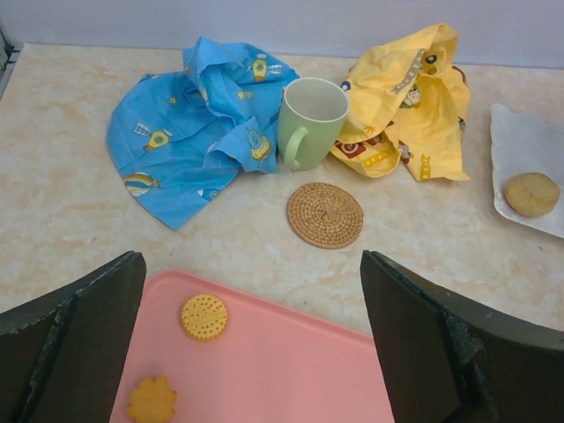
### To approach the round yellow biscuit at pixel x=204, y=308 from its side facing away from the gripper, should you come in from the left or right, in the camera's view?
left

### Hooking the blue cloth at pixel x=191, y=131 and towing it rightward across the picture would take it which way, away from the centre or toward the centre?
toward the centre

